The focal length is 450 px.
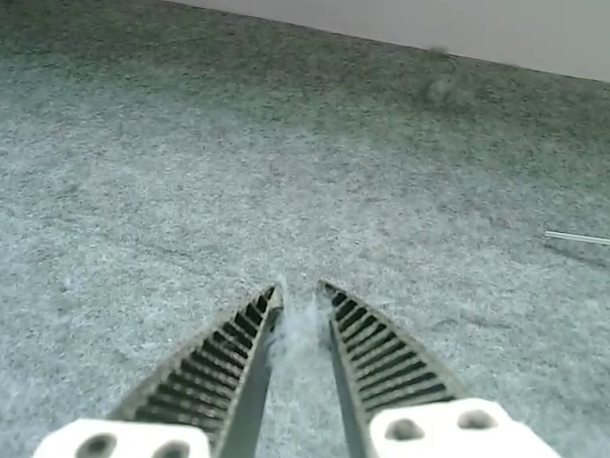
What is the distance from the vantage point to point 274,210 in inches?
10.73

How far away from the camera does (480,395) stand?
201 millimetres

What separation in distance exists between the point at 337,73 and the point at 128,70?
17.3cm

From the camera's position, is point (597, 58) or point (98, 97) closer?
point (98, 97)

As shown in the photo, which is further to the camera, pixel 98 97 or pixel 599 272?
pixel 98 97

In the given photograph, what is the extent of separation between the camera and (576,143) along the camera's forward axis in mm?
331

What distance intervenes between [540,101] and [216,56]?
276 mm

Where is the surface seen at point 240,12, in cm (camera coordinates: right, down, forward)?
(-6.5, -21.9, 45.7)

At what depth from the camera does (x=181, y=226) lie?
261 millimetres

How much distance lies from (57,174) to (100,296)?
0.342 feet

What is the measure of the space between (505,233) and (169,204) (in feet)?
0.661

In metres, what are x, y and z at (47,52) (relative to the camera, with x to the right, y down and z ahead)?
(-0.220, -0.151, 0.388)

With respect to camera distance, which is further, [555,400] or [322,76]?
[322,76]

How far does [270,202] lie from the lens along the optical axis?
277 millimetres

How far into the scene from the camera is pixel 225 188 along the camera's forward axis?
28.4 cm

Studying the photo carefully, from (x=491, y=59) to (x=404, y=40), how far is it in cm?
8.1

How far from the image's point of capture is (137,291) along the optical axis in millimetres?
231

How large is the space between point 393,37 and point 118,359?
36.9 centimetres

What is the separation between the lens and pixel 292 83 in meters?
0.372

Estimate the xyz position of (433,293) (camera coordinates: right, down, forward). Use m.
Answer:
(0.068, 0.034, 0.237)

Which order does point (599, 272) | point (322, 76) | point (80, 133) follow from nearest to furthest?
1. point (599, 272)
2. point (80, 133)
3. point (322, 76)

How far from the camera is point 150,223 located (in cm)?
26.2

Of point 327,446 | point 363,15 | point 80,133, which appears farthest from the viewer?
point 363,15
